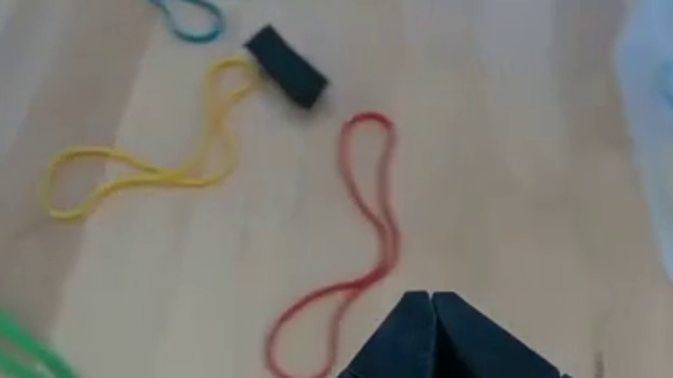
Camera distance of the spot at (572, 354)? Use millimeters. The z-distance from the camera to the spot at (572, 354) is 269 mm.
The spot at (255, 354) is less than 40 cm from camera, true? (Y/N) Y
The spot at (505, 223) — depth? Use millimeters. The spot at (505, 223) has a depth from the camera of 303 mm.
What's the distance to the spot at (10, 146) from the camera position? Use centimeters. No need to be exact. Looking through the camera, the spot at (10, 146) is about 31 cm away.
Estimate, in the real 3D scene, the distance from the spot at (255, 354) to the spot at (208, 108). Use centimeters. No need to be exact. The distance of the spot at (255, 354) from the spot at (208, 108) is about 14 cm.
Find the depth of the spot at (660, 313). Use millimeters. The spot at (660, 313) is at a depth of 282 mm.
